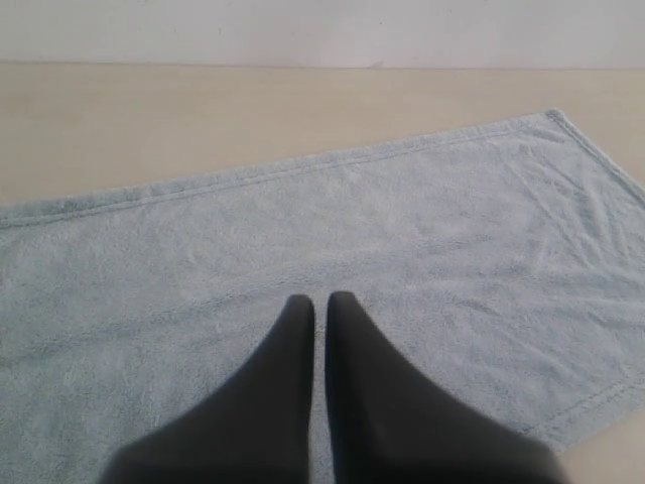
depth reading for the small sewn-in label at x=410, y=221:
Not in the image.
estimated depth of the towel at x=423, y=233:
502 millimeters.
depth to the spot at x=334, y=152:
559 millimeters.
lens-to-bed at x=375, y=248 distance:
Can't see any bed.
